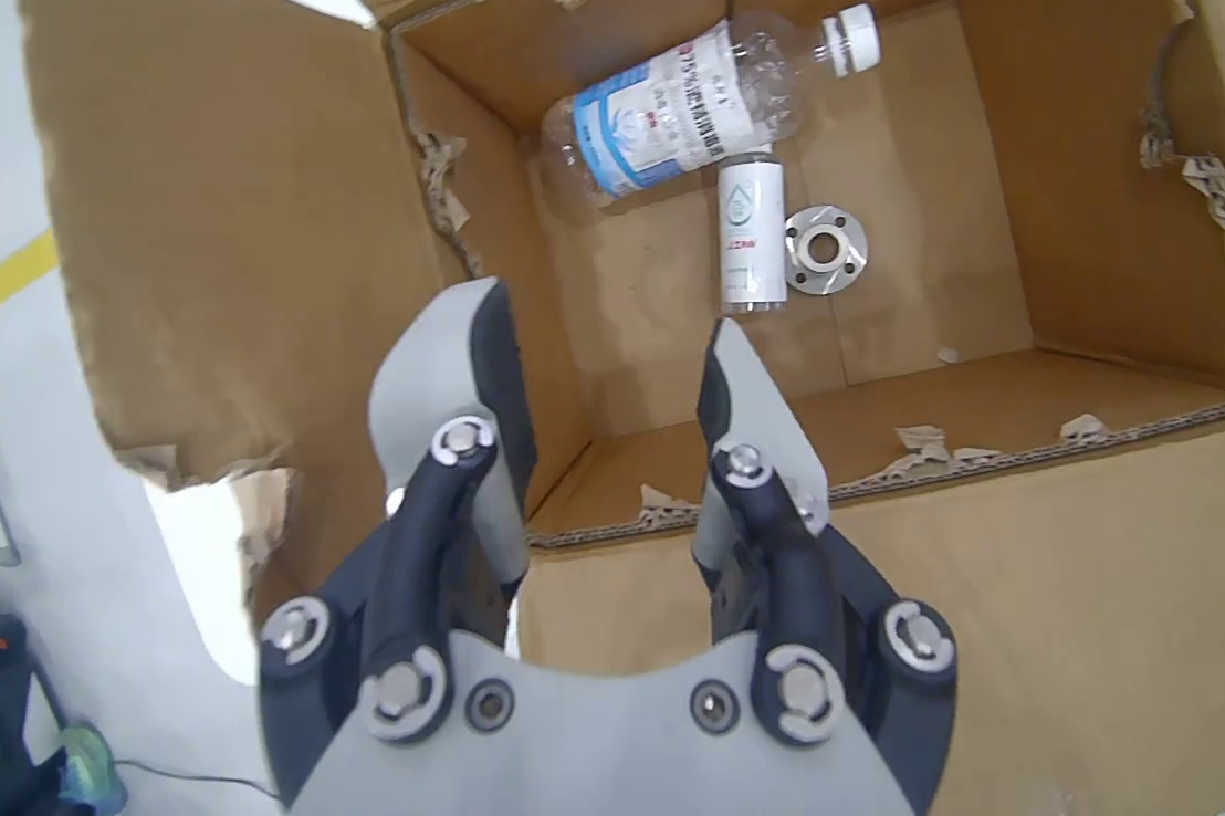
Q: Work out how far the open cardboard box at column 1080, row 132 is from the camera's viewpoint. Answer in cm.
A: It's 23.1 centimeters away.
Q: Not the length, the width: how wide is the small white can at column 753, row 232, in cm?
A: Roughly 3.6 centimeters.
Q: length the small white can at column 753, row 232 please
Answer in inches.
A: 3.4 inches end to end.
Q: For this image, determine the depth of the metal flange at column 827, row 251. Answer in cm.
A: Somewhere near 32.1 centimeters.
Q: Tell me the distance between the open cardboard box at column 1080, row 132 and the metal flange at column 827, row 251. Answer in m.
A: I'd say 0.131 meters.
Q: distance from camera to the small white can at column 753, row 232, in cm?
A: About 29.6 centimeters.
